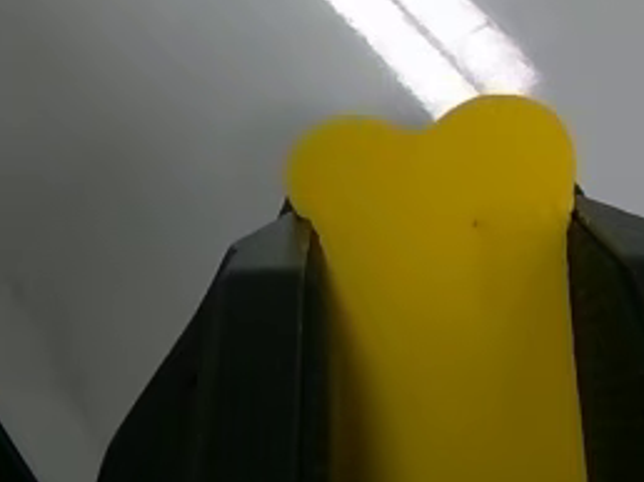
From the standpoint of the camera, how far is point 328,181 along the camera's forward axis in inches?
3.82

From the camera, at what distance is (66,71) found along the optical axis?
12.6cm

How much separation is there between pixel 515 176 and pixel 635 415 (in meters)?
0.030

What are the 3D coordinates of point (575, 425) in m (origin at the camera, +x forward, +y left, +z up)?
(0.091, -0.023, -0.017)

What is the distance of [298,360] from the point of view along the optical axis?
0.242ft

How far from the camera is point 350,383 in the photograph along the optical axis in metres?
0.093

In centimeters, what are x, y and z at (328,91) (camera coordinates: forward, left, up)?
(12.3, -0.1, 1.9)

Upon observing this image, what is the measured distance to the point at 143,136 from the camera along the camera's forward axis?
124mm

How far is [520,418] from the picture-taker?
91 mm

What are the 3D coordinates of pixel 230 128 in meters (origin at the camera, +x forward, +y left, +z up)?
(0.124, 0.011, 0.014)

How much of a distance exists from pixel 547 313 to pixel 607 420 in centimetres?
1.3

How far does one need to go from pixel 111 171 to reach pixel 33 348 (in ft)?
0.076

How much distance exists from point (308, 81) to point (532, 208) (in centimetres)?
4.0

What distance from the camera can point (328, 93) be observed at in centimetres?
12.3

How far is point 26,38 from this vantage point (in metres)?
0.127

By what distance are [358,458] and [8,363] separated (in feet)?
0.160

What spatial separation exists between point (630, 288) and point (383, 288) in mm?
24

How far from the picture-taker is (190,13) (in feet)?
0.414
